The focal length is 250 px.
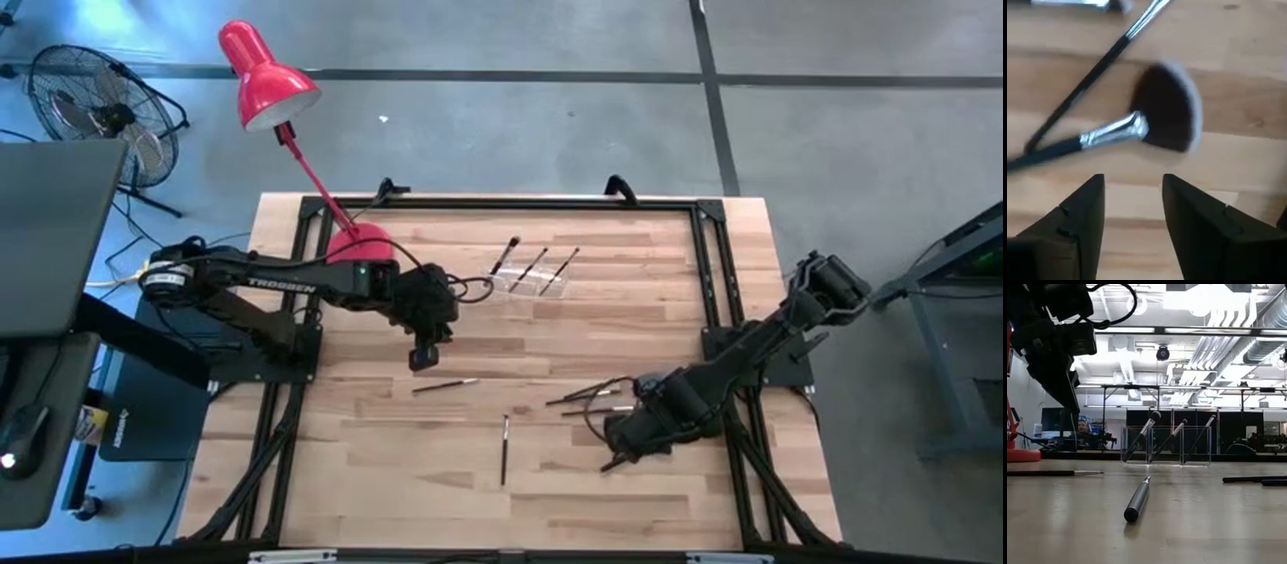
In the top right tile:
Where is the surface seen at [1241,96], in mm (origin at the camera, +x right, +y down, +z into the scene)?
(64, -30, 185)

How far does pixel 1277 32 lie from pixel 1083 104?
0.426 ft

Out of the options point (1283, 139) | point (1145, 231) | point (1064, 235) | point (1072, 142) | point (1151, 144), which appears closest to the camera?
point (1064, 235)

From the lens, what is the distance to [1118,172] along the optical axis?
7.65 inches

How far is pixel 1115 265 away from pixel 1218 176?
131 millimetres

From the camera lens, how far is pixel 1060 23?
14.0 cm

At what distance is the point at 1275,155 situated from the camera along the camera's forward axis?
0.704ft

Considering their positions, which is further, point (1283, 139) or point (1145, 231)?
point (1145, 231)

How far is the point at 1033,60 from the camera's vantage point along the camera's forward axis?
146mm

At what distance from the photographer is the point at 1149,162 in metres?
0.196

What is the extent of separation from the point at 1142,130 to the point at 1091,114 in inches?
1.41

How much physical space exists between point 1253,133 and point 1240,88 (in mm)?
39

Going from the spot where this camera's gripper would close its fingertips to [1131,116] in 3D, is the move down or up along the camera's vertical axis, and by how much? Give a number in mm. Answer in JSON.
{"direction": "up", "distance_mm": 34}

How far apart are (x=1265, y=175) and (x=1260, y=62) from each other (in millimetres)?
95

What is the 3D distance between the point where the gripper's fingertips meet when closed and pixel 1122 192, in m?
0.099

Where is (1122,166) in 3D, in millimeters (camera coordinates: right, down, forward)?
(-19, 20, 193)

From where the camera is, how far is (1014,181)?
7.12 inches

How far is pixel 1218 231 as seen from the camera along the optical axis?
6.5 cm

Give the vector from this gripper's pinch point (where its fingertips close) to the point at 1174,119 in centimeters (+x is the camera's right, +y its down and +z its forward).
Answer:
(2.2, -3.2, 6.4)

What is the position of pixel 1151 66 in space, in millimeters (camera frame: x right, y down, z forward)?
(2, -46, 161)

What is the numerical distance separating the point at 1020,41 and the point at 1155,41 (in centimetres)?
8.1

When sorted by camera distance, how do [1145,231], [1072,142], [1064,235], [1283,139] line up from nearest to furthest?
[1064,235], [1072,142], [1283,139], [1145,231]

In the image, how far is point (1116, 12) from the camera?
0.144m

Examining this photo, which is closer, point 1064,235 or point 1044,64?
point 1064,235

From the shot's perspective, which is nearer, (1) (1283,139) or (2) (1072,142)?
(2) (1072,142)

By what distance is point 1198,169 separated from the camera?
0.207 m

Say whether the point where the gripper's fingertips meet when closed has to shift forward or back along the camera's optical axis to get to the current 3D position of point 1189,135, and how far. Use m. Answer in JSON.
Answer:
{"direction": "forward", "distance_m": 0.068}
